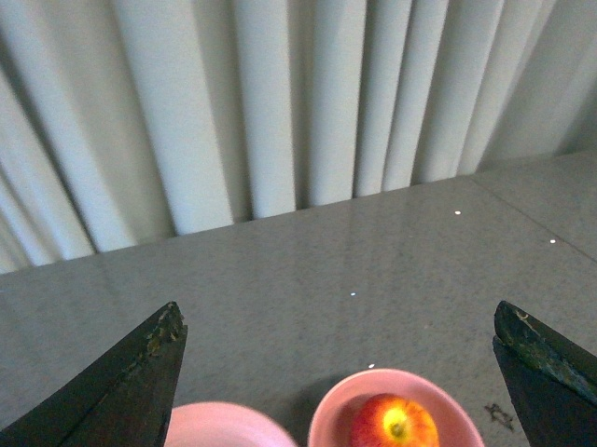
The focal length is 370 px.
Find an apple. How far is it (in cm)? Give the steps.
Position in the image: (390, 421)
Edges: (354, 419), (432, 419)
Apparent size = 432 - 354 = 78 px
True size ≈ 6.3 cm
Depth = focal length * true size / apparent size = 370 * 6.3 / 78 = 29.9 cm
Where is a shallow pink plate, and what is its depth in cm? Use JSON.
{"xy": [206, 424], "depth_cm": 33.1}
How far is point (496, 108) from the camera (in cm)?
67.0
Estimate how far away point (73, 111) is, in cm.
42.3
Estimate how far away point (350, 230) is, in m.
0.610
